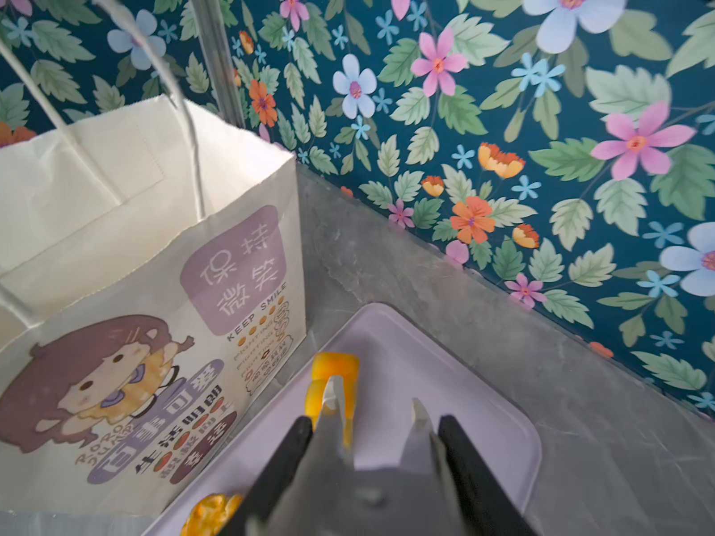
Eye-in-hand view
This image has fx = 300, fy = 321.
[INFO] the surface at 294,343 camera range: 0.391 m.
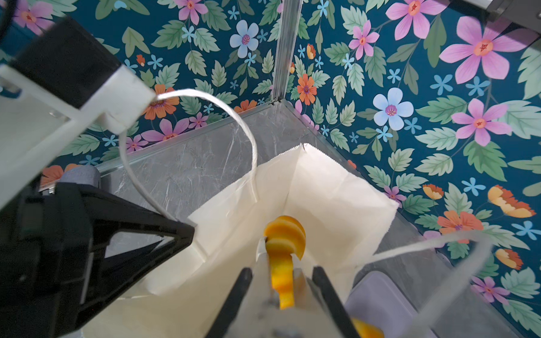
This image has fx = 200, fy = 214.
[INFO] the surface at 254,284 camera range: 0.077 m.
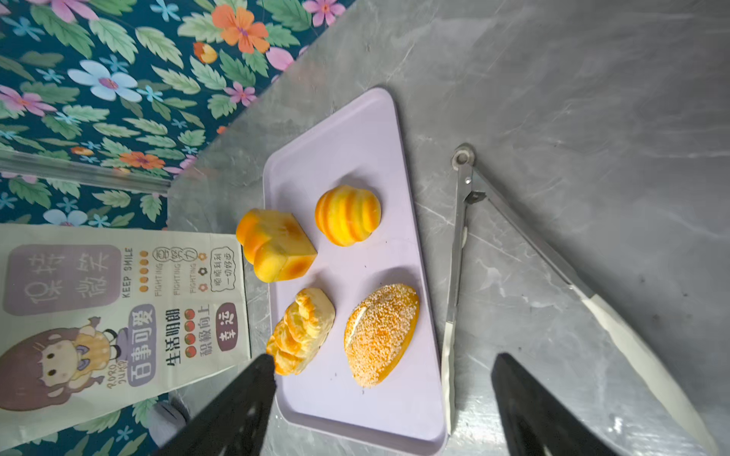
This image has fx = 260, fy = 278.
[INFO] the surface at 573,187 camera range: 0.206 m.
